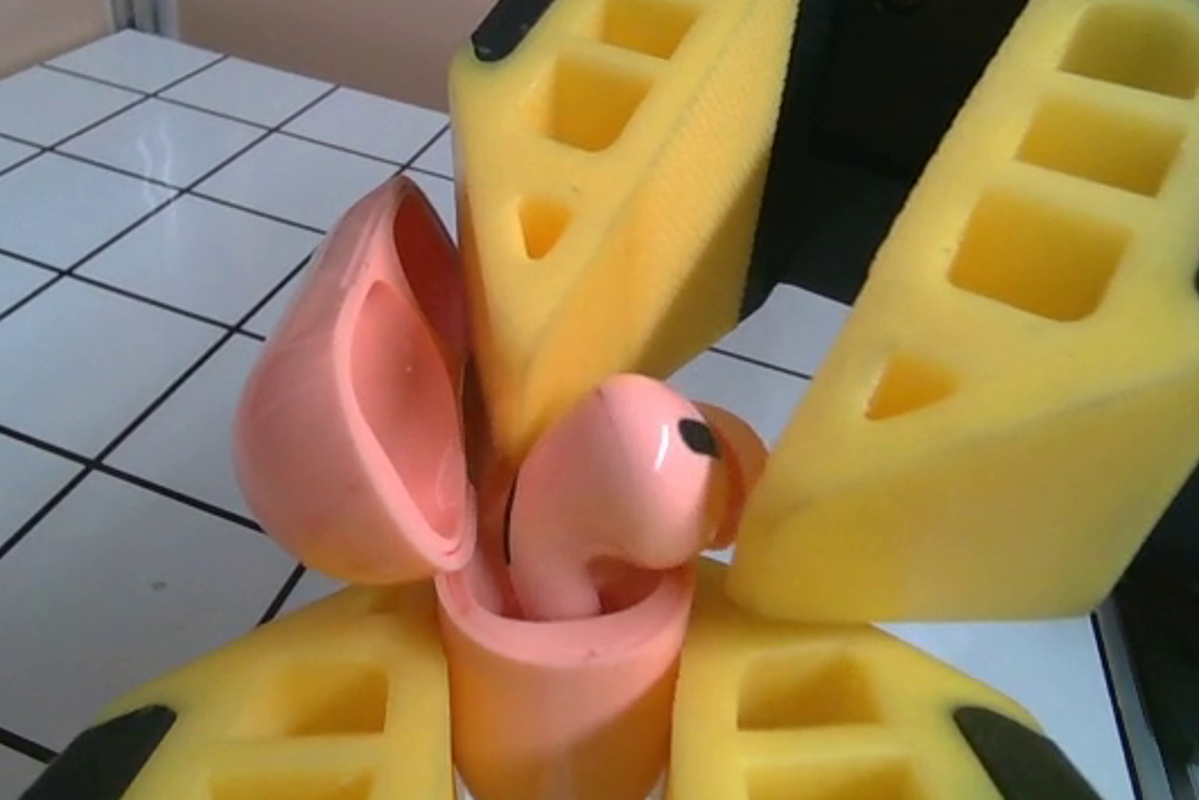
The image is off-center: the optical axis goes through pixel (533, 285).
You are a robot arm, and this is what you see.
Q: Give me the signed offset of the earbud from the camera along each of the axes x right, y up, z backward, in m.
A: (0.006, -0.014, -0.063)
